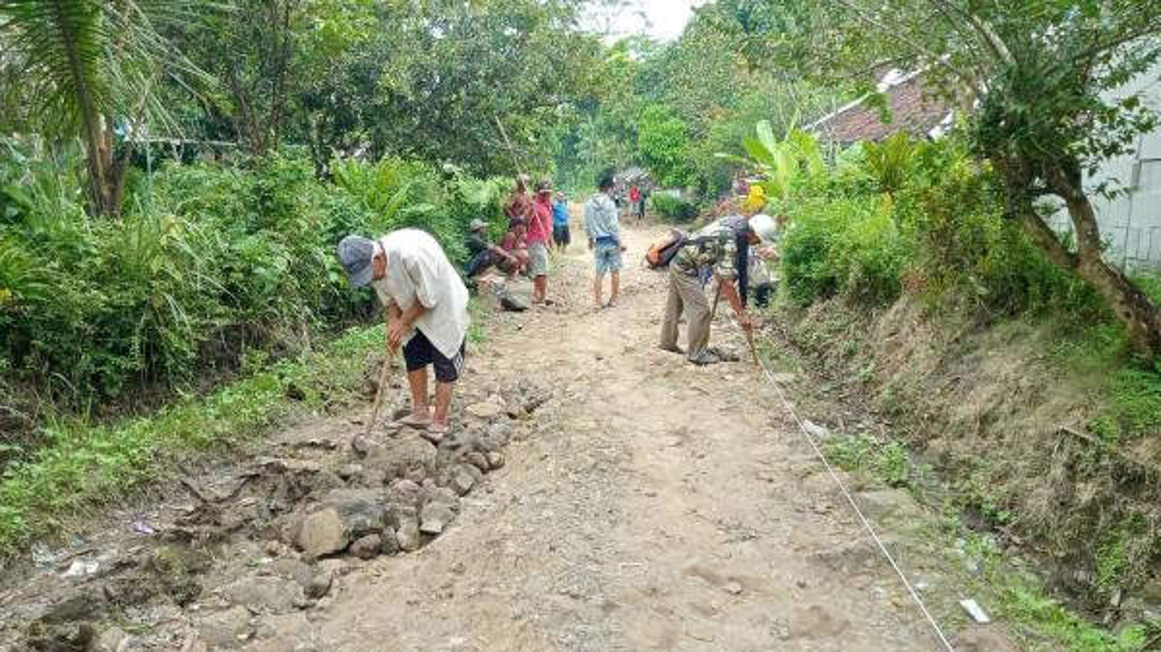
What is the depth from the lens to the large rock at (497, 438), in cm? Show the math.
Opposite edges: (476, 446), (514, 428)
Actual span across the view ≈ 28.1 cm
Span in pixels = √((514 − 476)² + (446 − 428)²) = 42 px
Focal length ≈ 890 px
Distance = focal length × actual span / span in pixels = 890 × 28.1 / 42 = 595.5 cm
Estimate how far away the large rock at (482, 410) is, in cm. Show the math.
Opposite edges: (465, 409), (503, 409)
Actual span across the view ≈ 27.5 cm
Span in pixels = 503 − 465 = 38 px
Distance = focal length × actual span / span in pixels = 890 × 27.5 / 38 = 644.1 cm
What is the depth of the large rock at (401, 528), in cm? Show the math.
Opposite edges: (403, 506), (403, 551)
Actual span across the view ≈ 23.8 cm
Span in pixels = 551 − 506 = 45 px
Distance = focal length × actual span / span in pixels = 890 × 23.8 / 45 = 470.7 cm
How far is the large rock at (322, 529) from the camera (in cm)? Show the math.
Opposite edges: (295, 535), (349, 535)
Actual span across the view ≈ 27.3 cm
Span in pixels = 349 − 295 = 54 px
Distance = focal length × actual span / span in pixels = 890 × 27.3 / 54 = 449.9 cm
